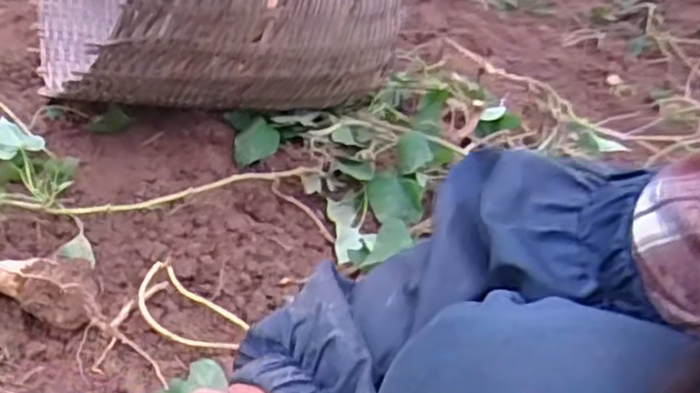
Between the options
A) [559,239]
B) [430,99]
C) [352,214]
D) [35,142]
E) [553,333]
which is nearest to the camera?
[553,333]

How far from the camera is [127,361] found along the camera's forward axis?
61.9cm

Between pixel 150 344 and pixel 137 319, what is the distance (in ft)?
0.083

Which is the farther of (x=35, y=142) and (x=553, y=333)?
(x=35, y=142)

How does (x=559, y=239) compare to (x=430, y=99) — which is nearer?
(x=559, y=239)

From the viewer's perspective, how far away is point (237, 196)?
805 mm

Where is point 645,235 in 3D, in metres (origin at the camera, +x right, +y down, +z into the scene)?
(0.110, 0.015, 0.323)

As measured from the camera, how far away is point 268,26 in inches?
27.32

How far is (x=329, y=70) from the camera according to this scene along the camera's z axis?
31.33 inches

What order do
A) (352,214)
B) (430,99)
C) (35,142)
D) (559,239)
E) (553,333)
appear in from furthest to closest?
1. (430,99)
2. (352,214)
3. (35,142)
4. (559,239)
5. (553,333)

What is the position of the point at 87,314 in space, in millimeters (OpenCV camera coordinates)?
(-232, 106, 615)

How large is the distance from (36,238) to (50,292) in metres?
0.099

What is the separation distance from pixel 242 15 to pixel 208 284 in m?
0.258

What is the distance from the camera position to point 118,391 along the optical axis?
0.593 meters

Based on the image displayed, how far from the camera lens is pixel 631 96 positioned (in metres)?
1.400

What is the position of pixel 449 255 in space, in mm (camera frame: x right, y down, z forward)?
(42, 27, 362)

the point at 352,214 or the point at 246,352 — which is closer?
the point at 246,352

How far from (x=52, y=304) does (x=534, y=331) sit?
1.501 feet

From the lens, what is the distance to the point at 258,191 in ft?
2.655

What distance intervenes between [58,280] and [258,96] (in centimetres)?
31.5

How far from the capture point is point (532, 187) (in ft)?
1.211

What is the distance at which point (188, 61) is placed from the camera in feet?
2.233

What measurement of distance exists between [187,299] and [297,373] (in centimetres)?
37.2
